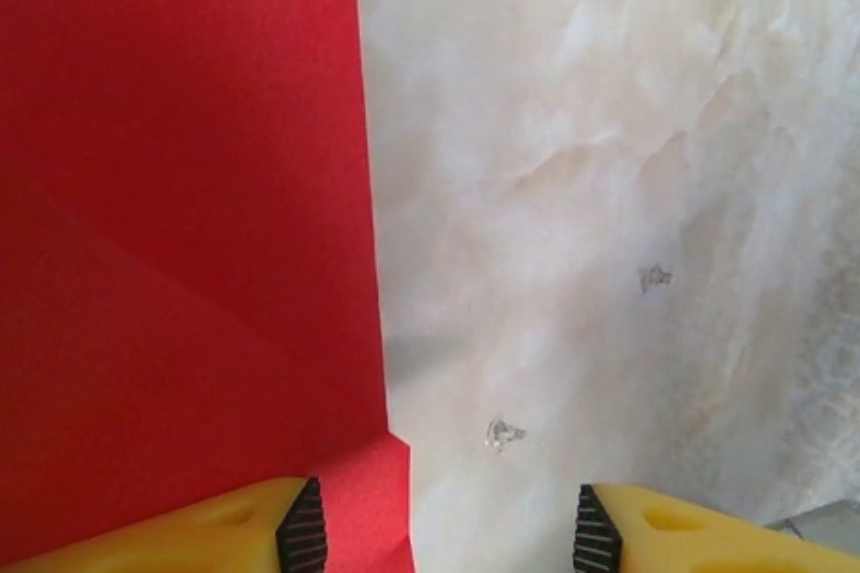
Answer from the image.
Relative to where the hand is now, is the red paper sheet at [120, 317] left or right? left
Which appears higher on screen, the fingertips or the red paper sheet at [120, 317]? the red paper sheet at [120, 317]
